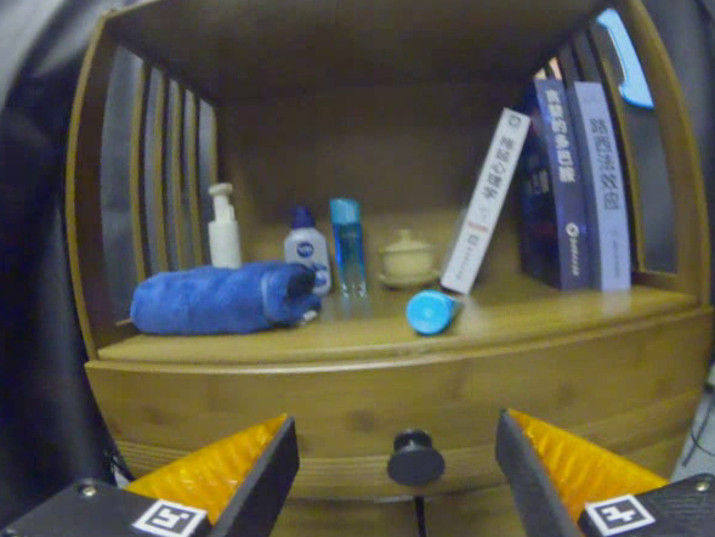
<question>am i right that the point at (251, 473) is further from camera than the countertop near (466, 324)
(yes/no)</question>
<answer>No</answer>
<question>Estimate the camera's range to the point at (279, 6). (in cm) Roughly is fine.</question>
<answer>33 cm</answer>
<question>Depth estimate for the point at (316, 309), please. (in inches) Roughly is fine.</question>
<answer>17 in</answer>
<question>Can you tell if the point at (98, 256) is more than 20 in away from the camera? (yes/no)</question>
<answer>No</answer>
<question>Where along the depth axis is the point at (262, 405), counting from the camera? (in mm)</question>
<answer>263 mm</answer>
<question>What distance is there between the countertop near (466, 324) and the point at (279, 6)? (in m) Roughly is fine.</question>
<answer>0.41 m</answer>
